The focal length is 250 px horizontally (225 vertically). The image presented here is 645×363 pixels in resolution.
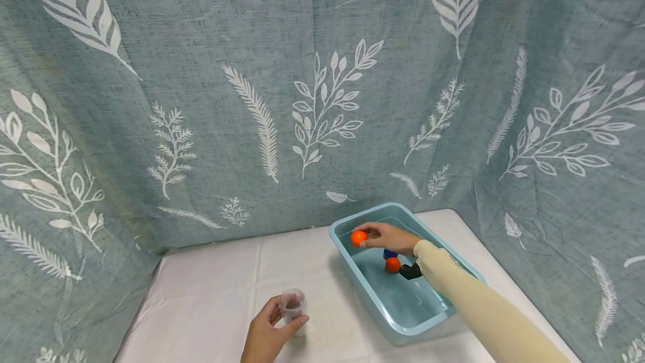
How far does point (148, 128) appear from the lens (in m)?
0.50

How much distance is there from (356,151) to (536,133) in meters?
0.40

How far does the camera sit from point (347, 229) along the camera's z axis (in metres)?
0.67

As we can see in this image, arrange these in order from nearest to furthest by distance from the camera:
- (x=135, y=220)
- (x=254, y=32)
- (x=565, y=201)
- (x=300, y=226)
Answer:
(x=254, y=32), (x=565, y=201), (x=135, y=220), (x=300, y=226)

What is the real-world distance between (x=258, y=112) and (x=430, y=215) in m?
0.72

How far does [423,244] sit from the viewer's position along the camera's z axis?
1.634 feet

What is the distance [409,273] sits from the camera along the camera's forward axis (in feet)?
1.72

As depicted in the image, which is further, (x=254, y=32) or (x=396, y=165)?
(x=396, y=165)

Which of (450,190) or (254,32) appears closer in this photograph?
(254,32)

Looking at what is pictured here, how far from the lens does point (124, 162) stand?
555 millimetres

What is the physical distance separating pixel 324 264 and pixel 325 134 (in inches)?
16.66

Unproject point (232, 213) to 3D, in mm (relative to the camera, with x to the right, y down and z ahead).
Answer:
(-283, 101, 695)

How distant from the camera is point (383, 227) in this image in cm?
57.9

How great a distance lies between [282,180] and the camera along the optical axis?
2.152 ft

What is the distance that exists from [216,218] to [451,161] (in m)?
0.72

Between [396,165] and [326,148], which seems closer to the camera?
[326,148]

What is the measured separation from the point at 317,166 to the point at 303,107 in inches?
7.23

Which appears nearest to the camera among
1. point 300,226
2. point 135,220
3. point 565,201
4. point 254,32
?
point 254,32

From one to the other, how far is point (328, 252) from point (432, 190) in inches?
16.11

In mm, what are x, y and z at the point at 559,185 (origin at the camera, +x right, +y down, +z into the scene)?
(495, 13, 546)

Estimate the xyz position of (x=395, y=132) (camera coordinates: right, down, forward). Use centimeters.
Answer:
(15.9, -13.7, 63.8)

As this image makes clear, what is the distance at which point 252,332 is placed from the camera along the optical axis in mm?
452

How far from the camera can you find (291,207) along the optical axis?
744 mm
